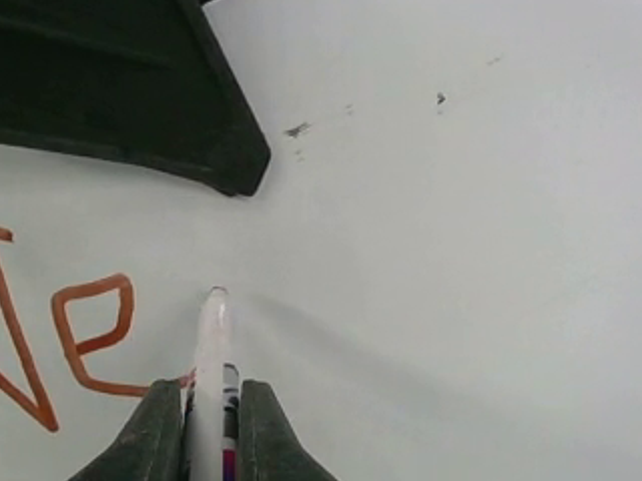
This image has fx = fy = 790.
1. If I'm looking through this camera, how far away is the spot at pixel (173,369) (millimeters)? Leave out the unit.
207
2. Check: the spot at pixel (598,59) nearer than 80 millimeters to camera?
no
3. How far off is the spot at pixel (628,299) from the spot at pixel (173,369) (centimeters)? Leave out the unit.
12.4
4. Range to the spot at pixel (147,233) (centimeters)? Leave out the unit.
19.5
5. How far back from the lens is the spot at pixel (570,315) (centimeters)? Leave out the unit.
21.9
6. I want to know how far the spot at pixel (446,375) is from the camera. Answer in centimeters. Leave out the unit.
22.0
